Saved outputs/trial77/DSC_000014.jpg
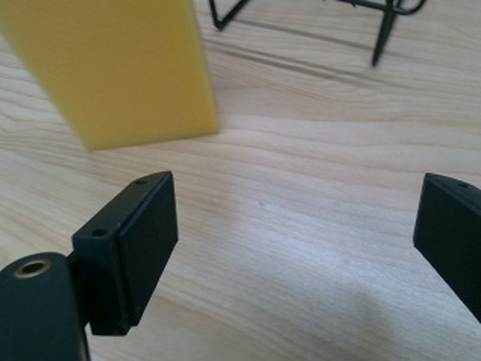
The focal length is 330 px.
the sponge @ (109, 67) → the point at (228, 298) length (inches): 4.0
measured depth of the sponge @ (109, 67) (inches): 5.4
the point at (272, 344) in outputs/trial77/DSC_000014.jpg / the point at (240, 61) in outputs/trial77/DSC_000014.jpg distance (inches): 6.3
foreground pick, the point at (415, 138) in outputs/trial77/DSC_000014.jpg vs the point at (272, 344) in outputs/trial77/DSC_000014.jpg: point at (272, 344) in outputs/trial77/DSC_000014.jpg
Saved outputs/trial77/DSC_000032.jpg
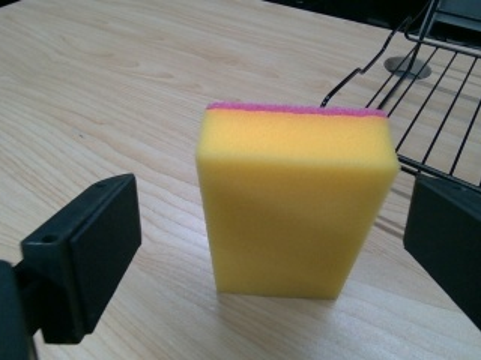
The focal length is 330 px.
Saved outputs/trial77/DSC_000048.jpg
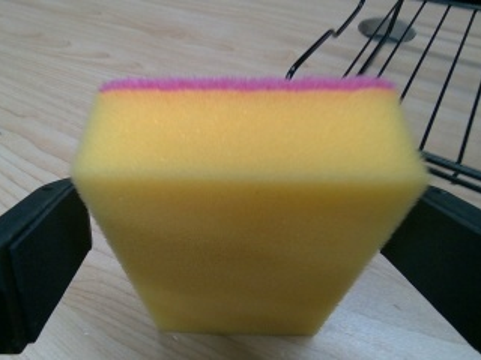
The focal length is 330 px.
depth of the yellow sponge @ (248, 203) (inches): 2.7
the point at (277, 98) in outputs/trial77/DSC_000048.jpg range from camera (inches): 2.5
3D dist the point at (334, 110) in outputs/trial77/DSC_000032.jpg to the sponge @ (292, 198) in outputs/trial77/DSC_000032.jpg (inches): 1.5
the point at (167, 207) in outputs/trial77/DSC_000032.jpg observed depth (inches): 9.1
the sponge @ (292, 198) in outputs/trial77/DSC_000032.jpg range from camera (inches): 4.8
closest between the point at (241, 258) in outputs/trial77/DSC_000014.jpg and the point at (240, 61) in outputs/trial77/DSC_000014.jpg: point at (241, 258) in outputs/trial77/DSC_000014.jpg
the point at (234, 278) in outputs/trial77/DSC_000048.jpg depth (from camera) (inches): 3.8
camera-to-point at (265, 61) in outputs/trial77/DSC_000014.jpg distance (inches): 8.0
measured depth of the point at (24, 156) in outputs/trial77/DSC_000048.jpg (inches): 8.2
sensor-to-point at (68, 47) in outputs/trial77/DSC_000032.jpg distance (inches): 15.8
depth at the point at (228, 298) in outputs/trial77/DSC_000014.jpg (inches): 5.0
